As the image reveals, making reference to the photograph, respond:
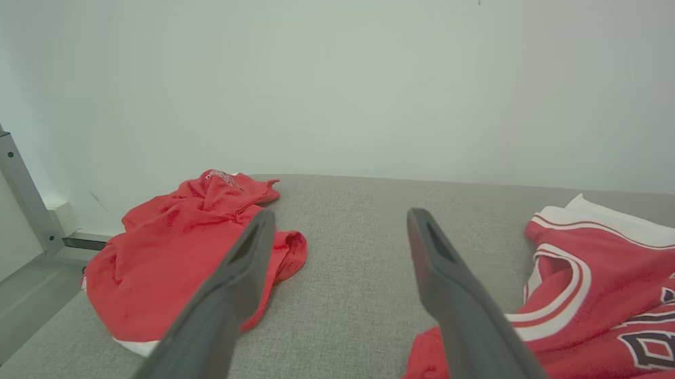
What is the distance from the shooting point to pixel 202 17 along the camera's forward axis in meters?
0.618

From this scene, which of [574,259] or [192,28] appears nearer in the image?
[574,259]

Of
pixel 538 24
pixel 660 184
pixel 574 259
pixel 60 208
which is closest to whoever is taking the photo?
pixel 574 259

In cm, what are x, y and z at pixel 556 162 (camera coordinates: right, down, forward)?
(41.3, -5.1, 61.5)

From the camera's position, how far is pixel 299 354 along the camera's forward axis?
0.757ft

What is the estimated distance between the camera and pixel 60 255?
791 mm

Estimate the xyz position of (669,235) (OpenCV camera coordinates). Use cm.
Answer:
(35.5, 4.8, 33.3)

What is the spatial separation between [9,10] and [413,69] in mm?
861

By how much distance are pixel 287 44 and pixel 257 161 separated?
9.65 inches

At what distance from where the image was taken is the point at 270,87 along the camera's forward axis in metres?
0.648

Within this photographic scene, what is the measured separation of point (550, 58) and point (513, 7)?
0.345ft

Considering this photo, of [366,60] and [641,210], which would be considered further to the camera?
[366,60]

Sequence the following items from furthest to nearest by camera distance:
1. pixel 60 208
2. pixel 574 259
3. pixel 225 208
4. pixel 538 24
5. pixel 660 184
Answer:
pixel 60 208, pixel 660 184, pixel 538 24, pixel 225 208, pixel 574 259

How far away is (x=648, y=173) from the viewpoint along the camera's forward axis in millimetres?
593

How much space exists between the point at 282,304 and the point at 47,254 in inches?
33.33

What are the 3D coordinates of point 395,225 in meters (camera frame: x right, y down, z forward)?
(0.064, 0.041, 0.368)

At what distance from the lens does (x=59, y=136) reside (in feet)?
2.538

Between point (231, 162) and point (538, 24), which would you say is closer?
point (538, 24)

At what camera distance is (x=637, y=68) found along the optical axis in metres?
0.533

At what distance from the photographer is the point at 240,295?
0.258ft

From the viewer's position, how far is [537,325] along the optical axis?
20.8 cm

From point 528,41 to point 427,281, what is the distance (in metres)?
0.609

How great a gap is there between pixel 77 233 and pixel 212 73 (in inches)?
24.21
